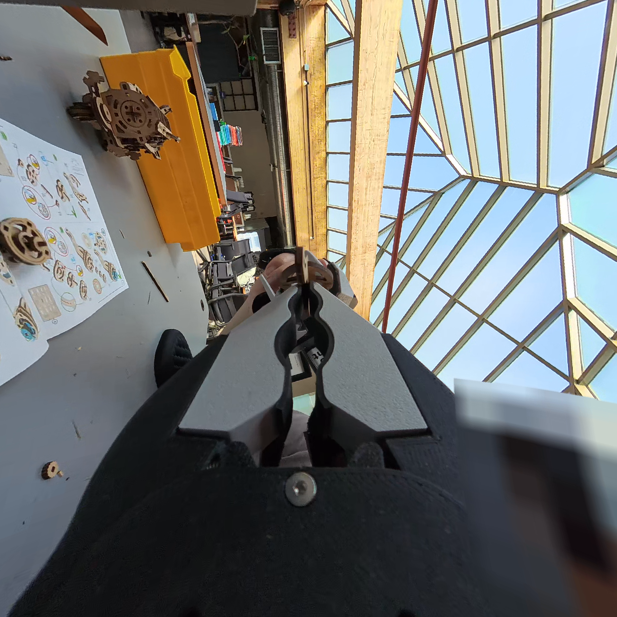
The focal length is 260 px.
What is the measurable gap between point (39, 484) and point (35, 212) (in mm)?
179

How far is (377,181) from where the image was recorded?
4472 millimetres

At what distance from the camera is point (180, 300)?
1.725 ft

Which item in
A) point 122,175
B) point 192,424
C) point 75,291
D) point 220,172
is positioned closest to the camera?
point 192,424

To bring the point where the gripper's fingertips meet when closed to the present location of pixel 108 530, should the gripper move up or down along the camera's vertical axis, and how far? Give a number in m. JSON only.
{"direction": "down", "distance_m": 0.055}

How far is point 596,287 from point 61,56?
215.75 inches

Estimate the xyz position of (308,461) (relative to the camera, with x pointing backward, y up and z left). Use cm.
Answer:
(-41.4, -24.6, -0.1)

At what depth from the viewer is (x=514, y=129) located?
4.36 meters

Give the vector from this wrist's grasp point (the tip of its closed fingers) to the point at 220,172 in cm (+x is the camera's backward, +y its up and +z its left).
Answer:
(-144.8, 82.5, 54.1)

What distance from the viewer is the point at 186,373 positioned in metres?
0.08

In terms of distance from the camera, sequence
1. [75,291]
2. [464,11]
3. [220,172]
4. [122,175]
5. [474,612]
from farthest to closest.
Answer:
[464,11]
[220,172]
[122,175]
[75,291]
[474,612]

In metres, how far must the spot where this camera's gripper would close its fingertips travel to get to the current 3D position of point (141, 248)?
0.34

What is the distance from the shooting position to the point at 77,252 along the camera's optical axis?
0.23m

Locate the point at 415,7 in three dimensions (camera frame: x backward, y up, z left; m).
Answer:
(-4.323, 5.025, -1.784)

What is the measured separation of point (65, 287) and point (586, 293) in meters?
5.56

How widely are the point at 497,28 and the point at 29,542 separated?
20.380 ft

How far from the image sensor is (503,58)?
3891mm

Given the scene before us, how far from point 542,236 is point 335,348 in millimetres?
6088

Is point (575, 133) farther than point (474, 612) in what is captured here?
Yes

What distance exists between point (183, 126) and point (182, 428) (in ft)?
1.63

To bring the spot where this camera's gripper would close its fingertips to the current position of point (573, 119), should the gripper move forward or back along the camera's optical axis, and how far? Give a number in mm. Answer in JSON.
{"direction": "forward", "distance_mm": 3428}

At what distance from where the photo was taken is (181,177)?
0.44 metres

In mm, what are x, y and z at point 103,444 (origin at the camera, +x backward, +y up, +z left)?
(-219, -115, 174)

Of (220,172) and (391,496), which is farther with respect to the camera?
(220,172)

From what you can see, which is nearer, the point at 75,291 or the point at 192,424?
the point at 192,424

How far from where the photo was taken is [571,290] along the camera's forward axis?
398.6cm

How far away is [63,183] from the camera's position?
0.23 metres
